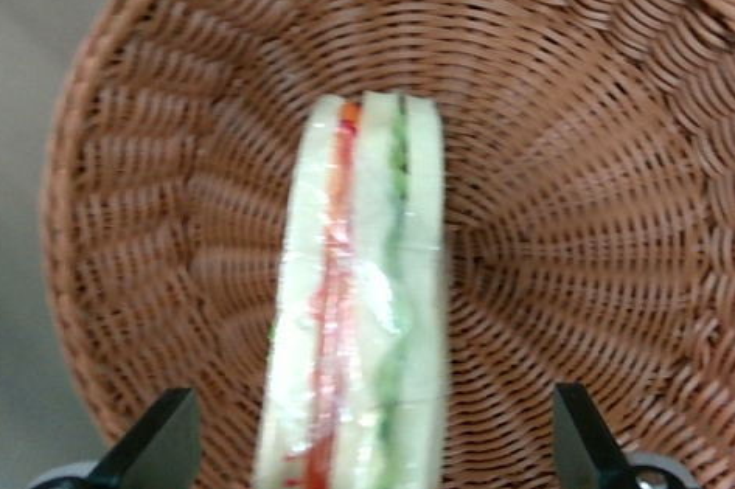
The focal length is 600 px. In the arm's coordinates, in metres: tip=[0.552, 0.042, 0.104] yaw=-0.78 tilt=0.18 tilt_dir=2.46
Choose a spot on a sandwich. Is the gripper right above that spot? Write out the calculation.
Sandwich: at (358, 336)
Going straight down, the gripper lands at: (379, 351)
Offset right in the image ≈ -0.007 m
Offset up in the image ≈ 0.003 m
Image right, in the arm's axes = (cos(yaw), sin(yaw)) = (cos(-0.78), sin(-0.78)) = (0.711, -0.703)
Image up, in the arm's axes = (-sin(yaw), cos(yaw)) = (0.703, 0.711)
Move = offset right × image right + offset up × image up = -0.007 × (0.711, -0.703) + 0.003 × (0.703, 0.711) = (-0.003, 0.007) m
Target = tip + move = (0.552, 0.042) + (-0.003, 0.007) = (0.549, 0.049) m
Length of the move = √((-0.003)² + 0.007²) = 0.008 m
Lined up (within 0.02 m)? 0.008 < 0.02, so yes
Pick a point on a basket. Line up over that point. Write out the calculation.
Basket: at (661, 182)
Going straight down, the gripper lands at: (379, 351)
Offset right in the image ≈ 0.093 m
Offset up in the image ≈ 0.036 m
Image right, in the arm's axes = (cos(yaw), sin(yaw)) = (cos(-0.78), sin(-0.78)) = (0.711, -0.703)
Image up, in the arm's axes = (-sin(yaw), cos(yaw)) = (0.703, 0.711)
Move = offset right × image right + offset up × image up = 0.093 × (0.711, -0.703) + 0.036 × (0.703, 0.711) = (0.091, -0.040) m
Target = tip + move = (0.552, 0.042) + (0.091, -0.040) = (0.643, 0.002) m
Length of the move = √(0.091² + (-0.040)²) = 0.099 m
Lined up to begin with (within 0.02 m)? 0.099 ≥ 0.02, so no
